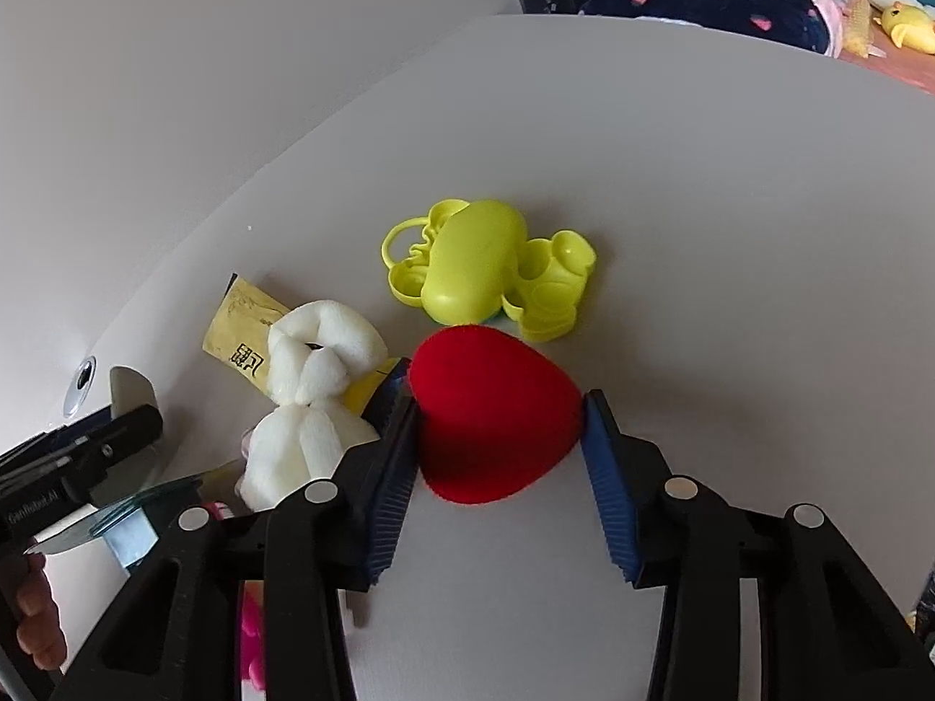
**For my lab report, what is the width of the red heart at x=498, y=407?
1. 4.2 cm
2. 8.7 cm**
1

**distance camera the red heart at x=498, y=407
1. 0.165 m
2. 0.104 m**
2

